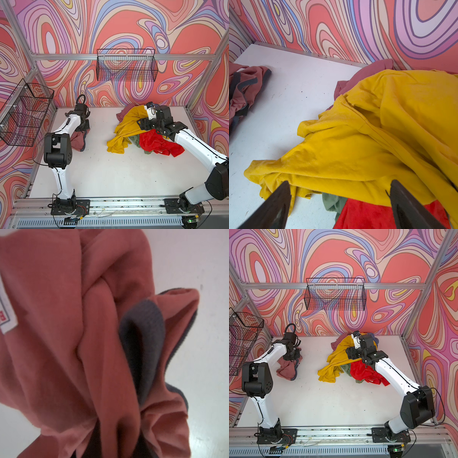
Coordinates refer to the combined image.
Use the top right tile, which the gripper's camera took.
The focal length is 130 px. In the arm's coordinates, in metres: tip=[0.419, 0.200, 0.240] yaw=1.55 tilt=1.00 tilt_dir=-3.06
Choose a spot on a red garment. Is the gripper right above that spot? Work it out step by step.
Red garment: pixel (366, 216)
Where the gripper would land: (348, 189)
Error right in the image ≈ 0.025 m
Error up in the image ≈ -0.031 m
Image right, in the arm's axes = (cos(yaw), sin(yaw)) = (cos(1.55), sin(1.55)) = (0.021, 1.000)
Image up, in the arm's axes = (-sin(yaw), cos(yaw)) = (-1.000, 0.021)
Move = error right · image right + error up · image up = 0.025 · (0.021, 1.000) + (-0.031) · (-1.000, 0.021) = (0.032, 0.024) m
New position = tip + move = (0.419, 0.200) + (0.032, 0.024) = (0.451, 0.224) m
Distance to move = √(0.032² + 0.024²) = 0.040 m
Lined up (within 0.02 m)? 0.040 ≥ 0.02, so no
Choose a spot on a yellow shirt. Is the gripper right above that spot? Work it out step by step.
Yellow shirt: pixel (400, 129)
Where the gripper would land: (348, 189)
Error right in the image ≈ 0.086 m
Error up in the image ≈ 0.078 m
Image right, in the arm's axes = (cos(yaw), sin(yaw)) = (cos(1.55), sin(1.55)) = (0.021, 1.000)
Image up, in the arm's axes = (-sin(yaw), cos(yaw)) = (-1.000, 0.021)
Move = error right · image right + error up · image up = 0.086 · (0.021, 1.000) + 0.078 · (-1.000, 0.021) = (-0.076, 0.088) m
New position = tip + move = (0.419, 0.200) + (-0.076, 0.088) = (0.343, 0.288) m
Distance to move = √((-0.076)² + 0.088²) = 0.116 m
Lined up (within 0.02 m)? 0.116 ≥ 0.02, so no
